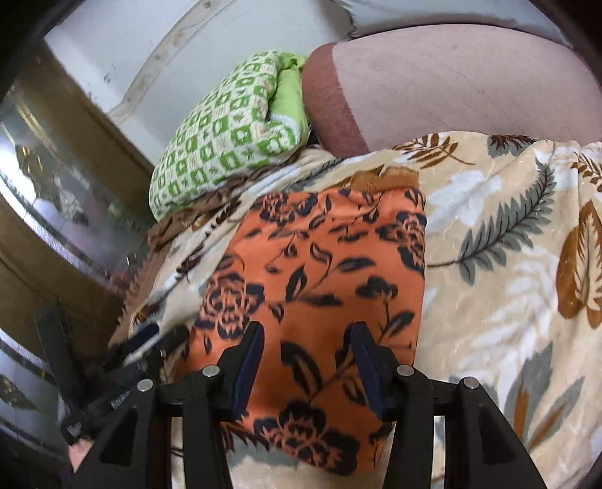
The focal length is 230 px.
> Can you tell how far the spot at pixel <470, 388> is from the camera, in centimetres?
5.8 cm from the camera.
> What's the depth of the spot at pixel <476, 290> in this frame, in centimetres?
16.3 cm from the camera.
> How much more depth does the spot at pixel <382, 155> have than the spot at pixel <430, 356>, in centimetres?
17.2 cm.
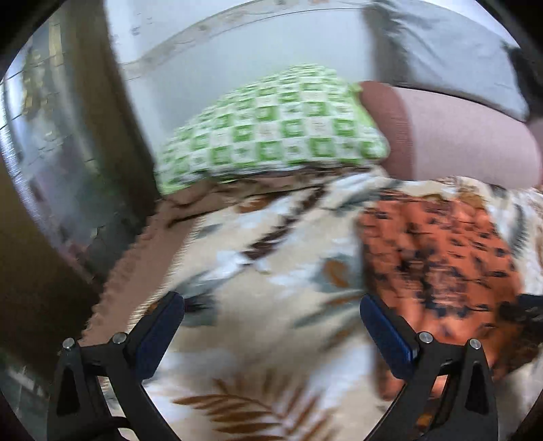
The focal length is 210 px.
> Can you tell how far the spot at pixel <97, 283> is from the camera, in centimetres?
54.5 cm from the camera.
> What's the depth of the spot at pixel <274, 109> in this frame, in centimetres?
34.7 cm from the camera.
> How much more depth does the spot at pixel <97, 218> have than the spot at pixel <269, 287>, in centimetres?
31.1 cm.
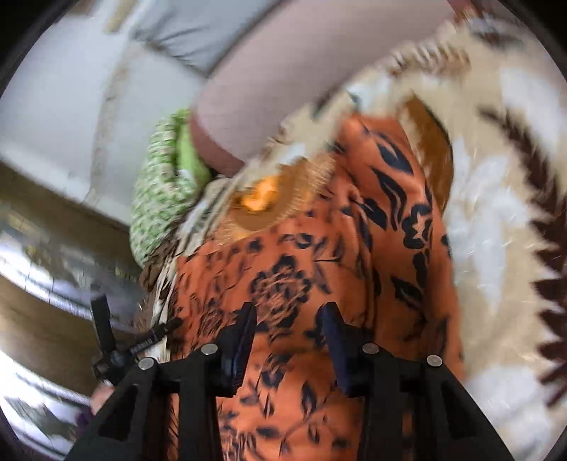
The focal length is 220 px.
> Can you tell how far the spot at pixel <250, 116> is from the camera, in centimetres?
36.0 cm from the camera.
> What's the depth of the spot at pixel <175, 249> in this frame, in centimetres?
51.7 cm from the camera.
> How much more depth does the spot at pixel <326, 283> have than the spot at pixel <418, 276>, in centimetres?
4.9 cm.
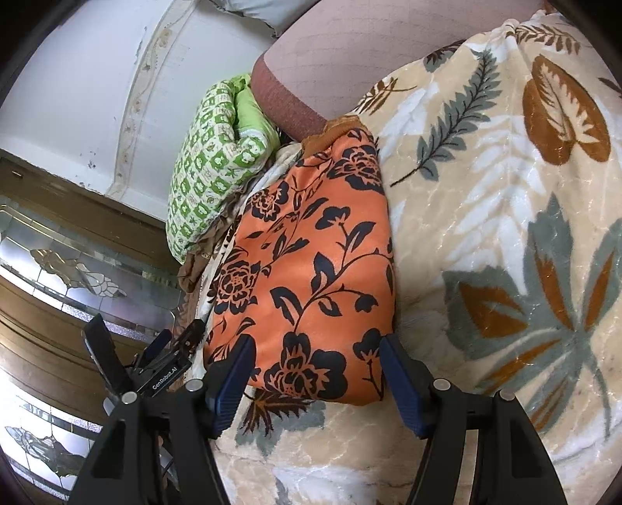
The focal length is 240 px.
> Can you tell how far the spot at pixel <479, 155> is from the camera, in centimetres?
14.3 cm from the camera.
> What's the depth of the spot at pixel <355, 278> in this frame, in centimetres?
15.5 cm from the camera.
